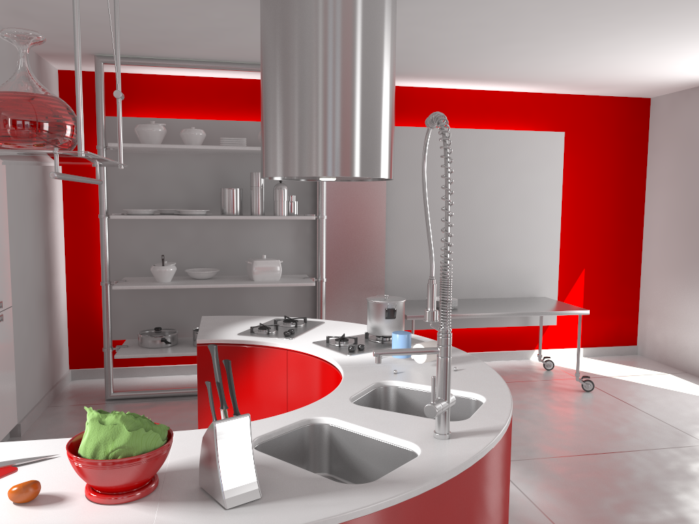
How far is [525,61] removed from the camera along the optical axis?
14.8 feet

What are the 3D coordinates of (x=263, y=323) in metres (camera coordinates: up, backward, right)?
(-0.33, -3.26, -0.46)

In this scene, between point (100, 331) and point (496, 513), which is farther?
point (100, 331)

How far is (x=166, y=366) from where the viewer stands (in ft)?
17.5

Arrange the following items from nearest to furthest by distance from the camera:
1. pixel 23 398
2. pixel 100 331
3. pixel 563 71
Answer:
1. pixel 23 398
2. pixel 563 71
3. pixel 100 331

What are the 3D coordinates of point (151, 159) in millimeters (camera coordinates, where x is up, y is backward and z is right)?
(823, -4880, -1593)

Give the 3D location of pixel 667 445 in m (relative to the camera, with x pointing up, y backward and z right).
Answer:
(-1.18, -3.89, 2.04)

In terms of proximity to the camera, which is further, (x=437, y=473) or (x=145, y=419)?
(x=437, y=473)

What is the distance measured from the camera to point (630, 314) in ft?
20.4

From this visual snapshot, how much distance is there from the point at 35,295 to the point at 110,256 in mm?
700

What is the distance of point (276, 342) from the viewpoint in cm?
285

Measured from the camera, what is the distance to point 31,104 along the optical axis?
1.23m

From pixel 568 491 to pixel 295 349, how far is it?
172 centimetres

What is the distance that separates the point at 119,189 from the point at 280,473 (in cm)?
393

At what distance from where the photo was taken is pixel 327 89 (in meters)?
2.60

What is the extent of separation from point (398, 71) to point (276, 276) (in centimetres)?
193

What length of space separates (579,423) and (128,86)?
441 centimetres

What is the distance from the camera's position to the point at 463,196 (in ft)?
17.8

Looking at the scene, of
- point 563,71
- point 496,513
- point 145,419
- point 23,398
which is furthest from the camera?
point 563,71

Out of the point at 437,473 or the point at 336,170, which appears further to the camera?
the point at 336,170

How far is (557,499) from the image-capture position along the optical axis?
125 inches

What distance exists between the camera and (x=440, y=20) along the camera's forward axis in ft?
11.6

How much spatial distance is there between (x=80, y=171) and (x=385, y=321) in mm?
3460
